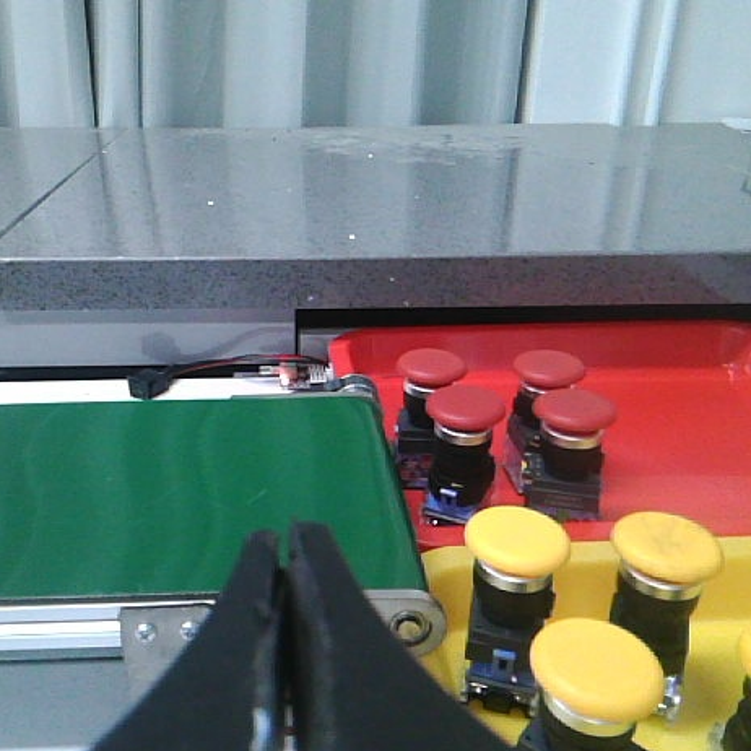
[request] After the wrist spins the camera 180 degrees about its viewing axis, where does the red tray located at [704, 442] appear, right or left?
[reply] Left.
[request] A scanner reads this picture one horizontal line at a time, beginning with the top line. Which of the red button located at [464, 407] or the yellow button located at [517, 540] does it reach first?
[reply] The red button.
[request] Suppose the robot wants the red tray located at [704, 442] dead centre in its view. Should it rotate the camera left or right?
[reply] Right.
